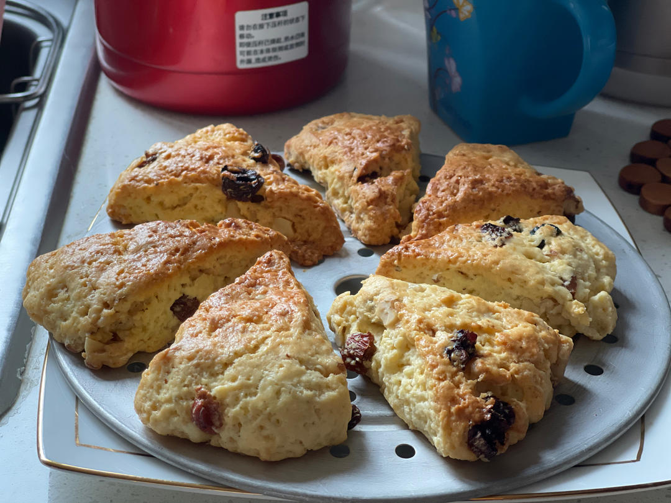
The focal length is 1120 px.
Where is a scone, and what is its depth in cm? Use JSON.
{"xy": [137, 283], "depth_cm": 38.3}
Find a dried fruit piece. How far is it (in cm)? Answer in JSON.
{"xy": [491, 428], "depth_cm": 34.0}
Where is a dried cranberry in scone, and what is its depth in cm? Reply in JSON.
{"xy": [206, 412], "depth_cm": 34.3}
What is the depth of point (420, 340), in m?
0.360
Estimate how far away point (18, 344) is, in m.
0.409
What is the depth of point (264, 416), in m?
0.341
